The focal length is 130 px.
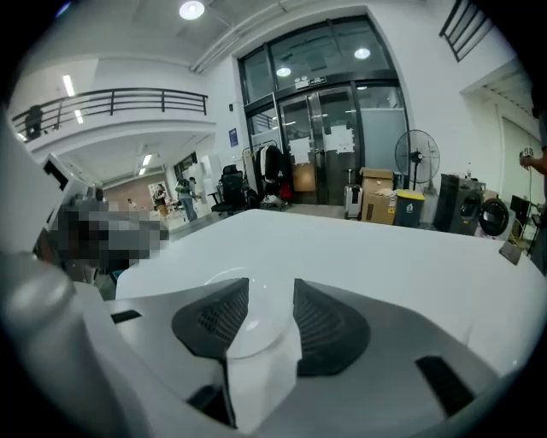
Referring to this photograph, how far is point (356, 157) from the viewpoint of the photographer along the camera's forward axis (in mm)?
2103

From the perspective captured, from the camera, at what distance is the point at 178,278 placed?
24.2 cm

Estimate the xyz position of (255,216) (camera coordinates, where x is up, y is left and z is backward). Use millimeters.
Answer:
(1, 72, -528)

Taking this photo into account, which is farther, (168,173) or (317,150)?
(168,173)

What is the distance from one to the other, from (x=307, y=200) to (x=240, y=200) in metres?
1.563

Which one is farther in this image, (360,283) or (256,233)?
(256,233)

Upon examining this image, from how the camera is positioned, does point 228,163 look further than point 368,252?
Yes

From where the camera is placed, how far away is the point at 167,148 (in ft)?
11.391

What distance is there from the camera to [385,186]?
1634 mm

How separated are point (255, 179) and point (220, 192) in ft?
3.573

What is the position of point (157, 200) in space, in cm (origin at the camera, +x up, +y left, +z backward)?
(70.6, 494.4, -442.3)

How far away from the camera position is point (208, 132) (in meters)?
3.136

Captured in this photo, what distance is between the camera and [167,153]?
3860 millimetres

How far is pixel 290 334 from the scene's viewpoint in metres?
0.132

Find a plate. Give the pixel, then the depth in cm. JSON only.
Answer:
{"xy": [256, 321], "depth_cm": 15.4}

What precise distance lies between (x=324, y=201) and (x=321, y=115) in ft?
6.021

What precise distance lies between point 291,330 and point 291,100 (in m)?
3.445

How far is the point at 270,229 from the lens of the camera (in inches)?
16.11
